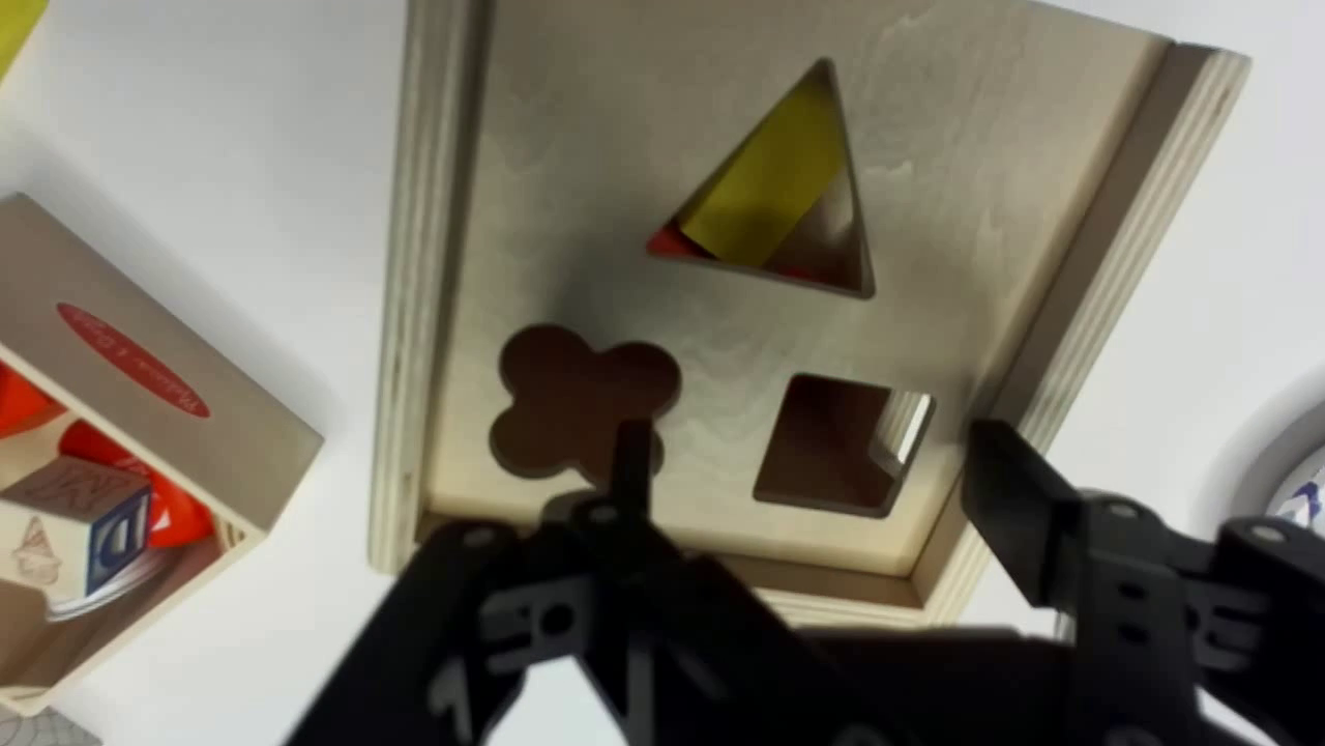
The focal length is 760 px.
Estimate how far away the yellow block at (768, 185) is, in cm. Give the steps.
Actual size ≈ 3.6 cm
Edge pixels: (709, 252), (839, 107)
Apparent size = √((839 − 709)² + (252 − 107)²) = 195 px
Depth = focal length × actual size / apparent size = 760 × 3.6 / 195 = 14.0 cm
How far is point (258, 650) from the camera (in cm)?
36.0
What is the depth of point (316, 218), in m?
0.269
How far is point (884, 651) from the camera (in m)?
0.094
